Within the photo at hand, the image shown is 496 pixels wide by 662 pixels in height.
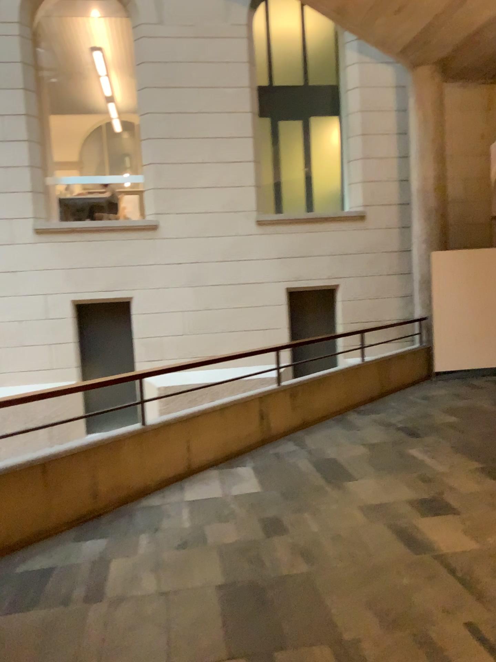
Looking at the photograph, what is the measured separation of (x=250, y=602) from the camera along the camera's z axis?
2717 millimetres

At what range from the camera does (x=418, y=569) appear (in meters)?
2.94

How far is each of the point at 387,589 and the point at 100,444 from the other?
2.27m

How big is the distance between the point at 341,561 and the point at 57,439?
6.99ft

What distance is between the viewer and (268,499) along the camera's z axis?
4051 mm

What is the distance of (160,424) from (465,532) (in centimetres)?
244

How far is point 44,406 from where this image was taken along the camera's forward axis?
3.78 meters

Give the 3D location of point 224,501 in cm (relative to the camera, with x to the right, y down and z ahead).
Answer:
(-18, 128, 405)

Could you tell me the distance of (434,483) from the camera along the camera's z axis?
4113mm

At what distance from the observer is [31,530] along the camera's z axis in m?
3.61

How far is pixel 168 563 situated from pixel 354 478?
5.76ft

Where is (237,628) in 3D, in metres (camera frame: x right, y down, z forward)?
(-0.05, 1.38, 2.52)

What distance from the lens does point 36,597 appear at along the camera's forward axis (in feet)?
9.50

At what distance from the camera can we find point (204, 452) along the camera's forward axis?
15.9 feet

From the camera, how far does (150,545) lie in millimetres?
3412

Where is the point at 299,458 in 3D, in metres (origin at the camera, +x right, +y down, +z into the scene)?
(0.46, 1.16, 4.94)
